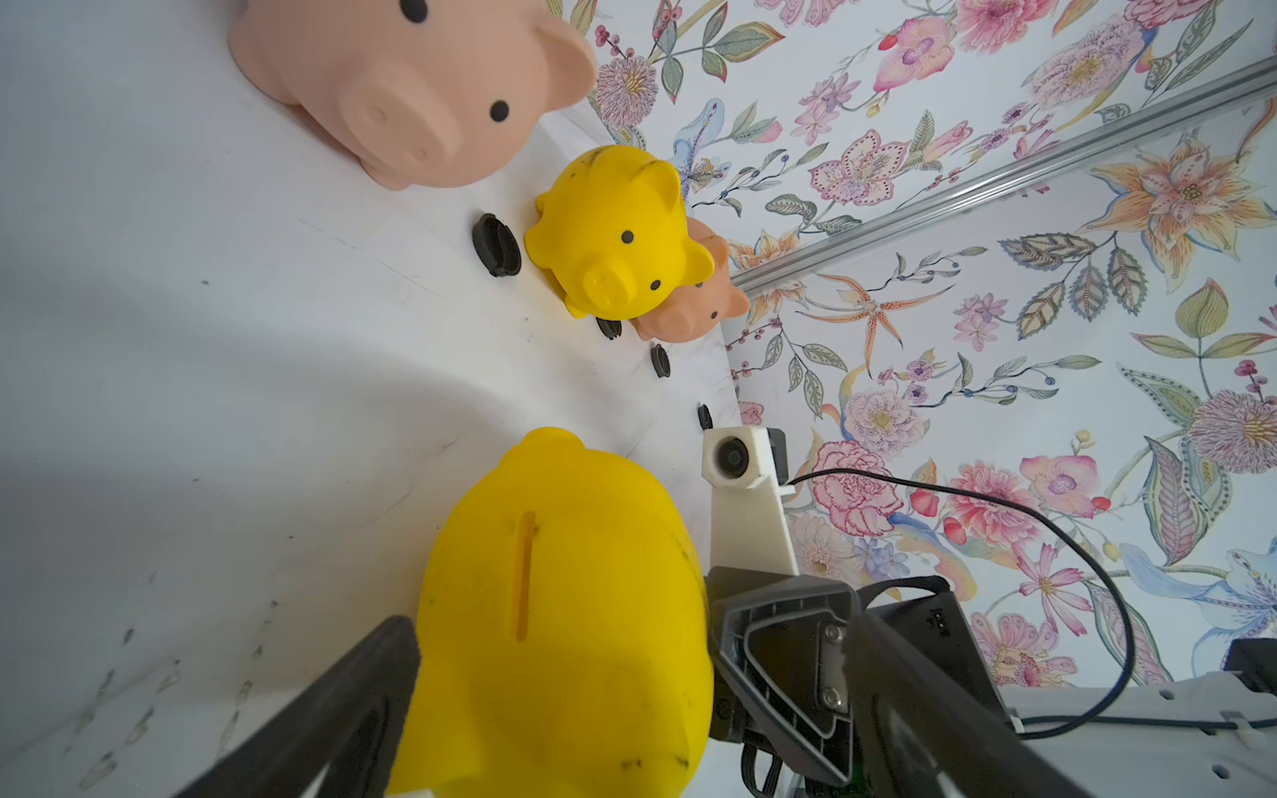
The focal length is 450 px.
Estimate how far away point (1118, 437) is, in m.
0.637
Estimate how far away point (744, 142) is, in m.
0.667
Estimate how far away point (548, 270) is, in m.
0.320
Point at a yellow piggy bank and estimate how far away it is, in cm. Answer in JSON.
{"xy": [614, 245], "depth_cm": 26.7}
